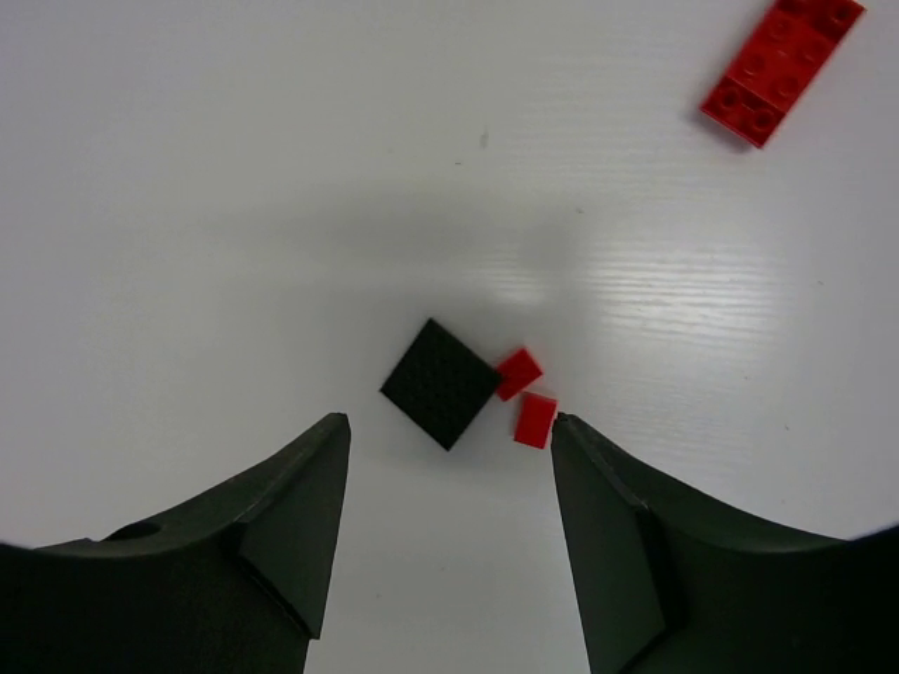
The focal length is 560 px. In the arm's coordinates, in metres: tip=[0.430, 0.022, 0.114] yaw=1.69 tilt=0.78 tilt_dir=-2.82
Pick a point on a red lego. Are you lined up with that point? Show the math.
Red lego: at (797, 35)
Spot straight below the gripper: (498, 364)
Offset right in the picture: about 0.123 m
Offset up in the picture: about 0.139 m
Picture right, in the arm's axes = (cos(yaw), sin(yaw)) = (cos(1.69), sin(1.69)) = (-0.119, 0.993)
Picture up, in the arm's axes = (-sin(yaw), cos(yaw)) = (-0.993, -0.119)
Move = offset right * picture right + offset up * picture up = 0.123 * (-0.119, 0.993) + 0.139 * (-0.993, -0.119) = (-0.153, 0.106) m
Goal = tip + move = (0.430, 0.022) + (-0.153, 0.106) = (0.277, 0.128) m
Length of the move = sqrt((-0.153)^2 + 0.106^2) = 0.186 m
Lined up (within 0.02 m)? 0.186 >= 0.02, so no
